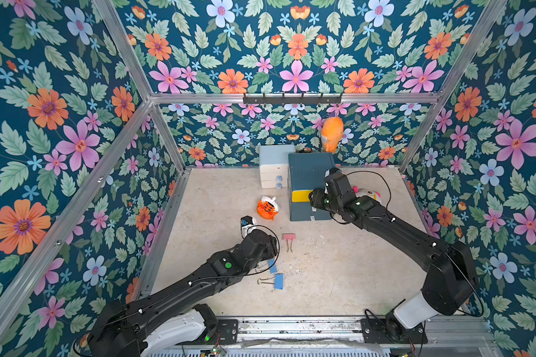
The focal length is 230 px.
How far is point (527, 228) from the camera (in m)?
0.65
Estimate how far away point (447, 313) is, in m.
0.46
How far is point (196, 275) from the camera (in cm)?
52.0
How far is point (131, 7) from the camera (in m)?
0.73
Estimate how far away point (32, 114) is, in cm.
53.1
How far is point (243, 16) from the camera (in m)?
0.74
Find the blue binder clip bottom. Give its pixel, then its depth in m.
(279, 283), 0.850 m
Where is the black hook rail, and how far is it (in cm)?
(263, 100), 93.9 cm
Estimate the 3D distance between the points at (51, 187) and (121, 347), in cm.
44.9
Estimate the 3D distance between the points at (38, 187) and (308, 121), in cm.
92.0
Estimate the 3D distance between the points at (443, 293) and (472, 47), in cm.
83.6
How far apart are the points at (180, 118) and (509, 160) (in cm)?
121.0
